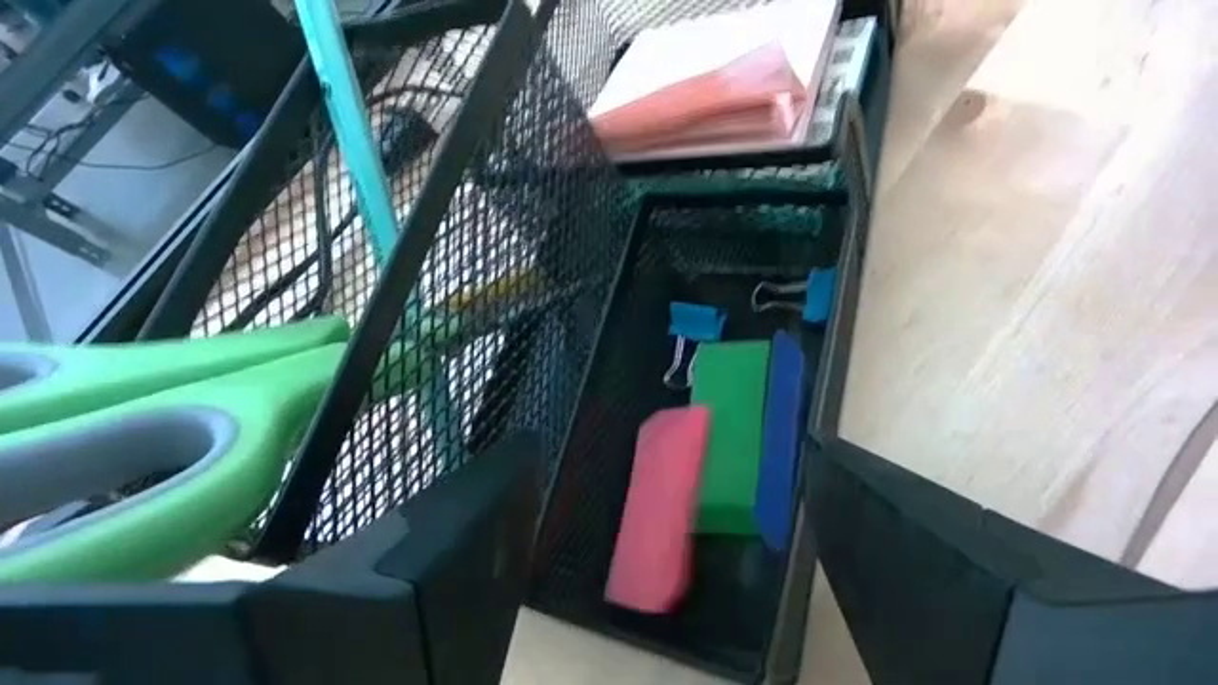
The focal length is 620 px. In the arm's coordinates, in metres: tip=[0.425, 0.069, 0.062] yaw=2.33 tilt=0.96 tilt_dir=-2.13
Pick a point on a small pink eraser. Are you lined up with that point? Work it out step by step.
Small pink eraser: pixel (653, 552)
Spot straight below the gripper: (718, 522)
Offset right in the image: about -0.015 m
Offset up in the image: about -0.006 m
Image right, in the arm's axes = (cos(yaw), sin(yaw)) = (cos(2.33), sin(2.33)) = (-0.688, 0.725)
Image up, in the arm's axes = (-sin(yaw), cos(yaw)) = (-0.725, -0.688)
Move = offset right * image right + offset up * image up = -0.015 * (-0.688, 0.725) + (-0.006) * (-0.725, -0.688) = (0.015, -0.007) m
Target = tip + move = (0.425, 0.069) + (0.015, -0.007) = (0.440, 0.062) m
Length of the move = sqrt(0.015^2 + (-0.007)^2) = 0.017 m
Lined up (within 0.02 m)? 0.017 < 0.02, so yes
